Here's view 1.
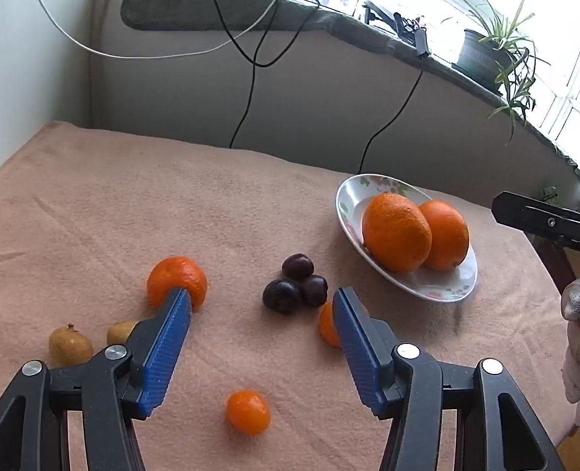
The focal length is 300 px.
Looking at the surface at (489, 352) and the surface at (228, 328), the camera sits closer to the surface at (228, 328).
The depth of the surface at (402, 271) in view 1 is 25.1 centimeters.
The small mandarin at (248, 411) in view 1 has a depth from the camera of 14.4 centimeters.
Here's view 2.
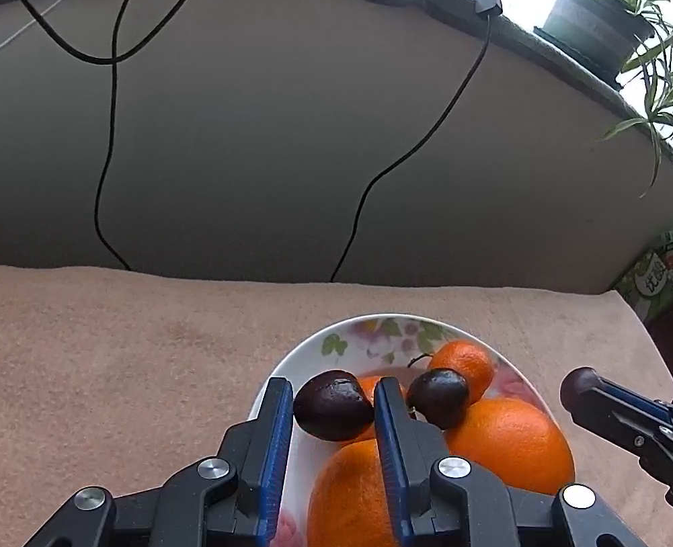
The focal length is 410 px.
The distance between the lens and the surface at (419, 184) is 40.1 centimeters.
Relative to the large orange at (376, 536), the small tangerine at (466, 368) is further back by 8.2 centimeters.
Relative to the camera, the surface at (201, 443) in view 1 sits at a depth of 13.7 centimeters.
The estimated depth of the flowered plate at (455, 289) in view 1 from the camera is 26.6 centimeters.
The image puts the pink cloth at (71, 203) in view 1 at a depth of 21.8 centimeters.
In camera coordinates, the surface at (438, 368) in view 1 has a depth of 7.1 centimeters.
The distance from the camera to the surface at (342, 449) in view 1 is 15.6 centimeters.
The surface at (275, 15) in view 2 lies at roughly 24.7 centimeters from the camera.
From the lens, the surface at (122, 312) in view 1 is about 17.5 centimeters away.
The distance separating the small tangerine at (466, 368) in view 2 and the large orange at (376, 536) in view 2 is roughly 10.1 centimeters.
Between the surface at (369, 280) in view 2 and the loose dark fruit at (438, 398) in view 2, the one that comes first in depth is the loose dark fruit at (438, 398) in view 2.
